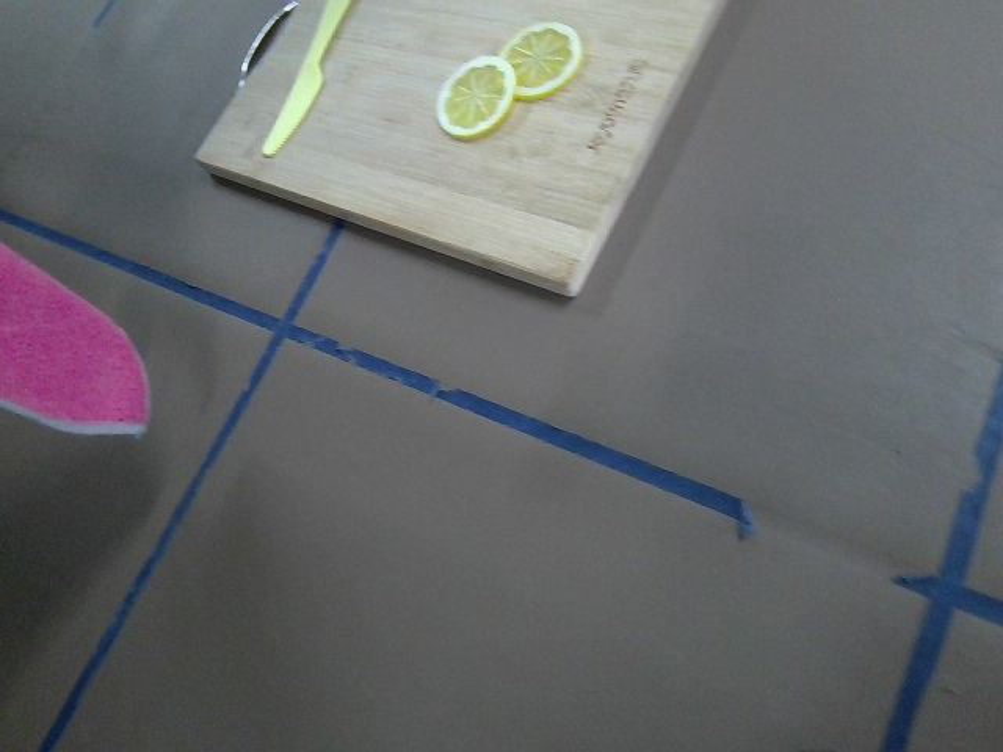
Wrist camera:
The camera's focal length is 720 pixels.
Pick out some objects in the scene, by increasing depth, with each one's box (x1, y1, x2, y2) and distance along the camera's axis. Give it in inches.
wooden cutting board: [196, 0, 726, 295]; 17.1 in
lemon slice: [500, 22, 583, 100]; 18.4 in
lemon slice: [437, 56, 516, 139]; 18.5 in
yellow knife: [262, 0, 351, 157]; 21.1 in

